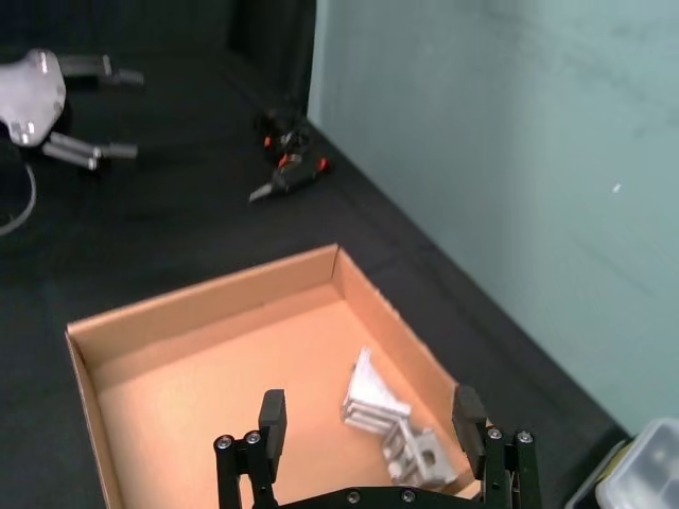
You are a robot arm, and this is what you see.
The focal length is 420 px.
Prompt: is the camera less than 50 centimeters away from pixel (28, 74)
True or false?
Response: true

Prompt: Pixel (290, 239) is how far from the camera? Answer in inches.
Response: around 16.1 inches

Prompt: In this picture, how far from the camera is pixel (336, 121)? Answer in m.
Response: around 1.051 meters

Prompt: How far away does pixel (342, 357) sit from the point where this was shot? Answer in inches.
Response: around 12.5 inches

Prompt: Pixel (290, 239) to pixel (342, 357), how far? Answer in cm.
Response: around 14.0 centimeters

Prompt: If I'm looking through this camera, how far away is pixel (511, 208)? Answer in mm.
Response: around 667 millimeters

